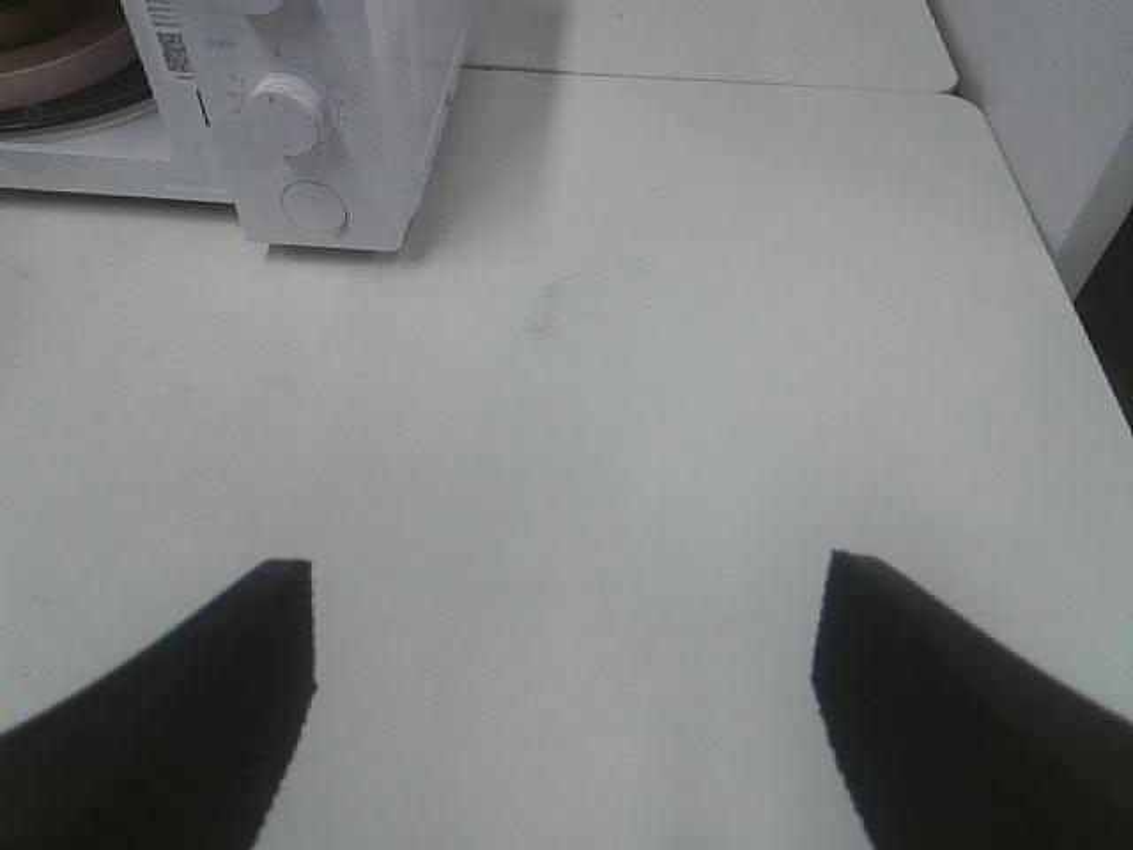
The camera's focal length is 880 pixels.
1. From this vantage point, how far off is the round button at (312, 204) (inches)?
Approximately 19.6 inches.
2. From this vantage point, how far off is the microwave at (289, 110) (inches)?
Approximately 17.2 inches.
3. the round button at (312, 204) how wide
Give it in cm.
Approximately 3.5 centimeters.
